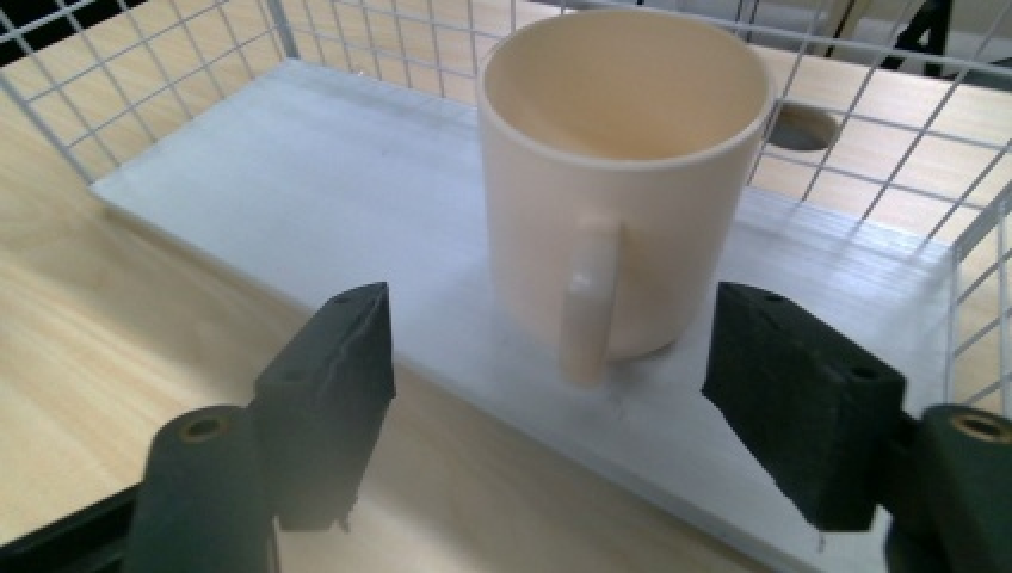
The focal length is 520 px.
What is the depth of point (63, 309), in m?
0.246
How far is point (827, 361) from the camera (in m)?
0.074
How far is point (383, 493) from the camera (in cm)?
18.1
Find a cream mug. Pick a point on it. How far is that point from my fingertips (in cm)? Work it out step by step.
Where the fingertips would meet: at (546, 316), depth ≈ 11.2 cm
Cream mug: at (621, 180), depth ≈ 12.3 cm
Ahead = object depth - fingertip depth = 12.3 - 11.2 = 1.1 cm
Right of the fingertips ≈ 1.9 cm
Down from the fingertips ≈ -3.2 cm
Distance = √(ahead² + right² + down²) = √(1.1² + 1.9² + (-3.2)²) = 3.9 cm
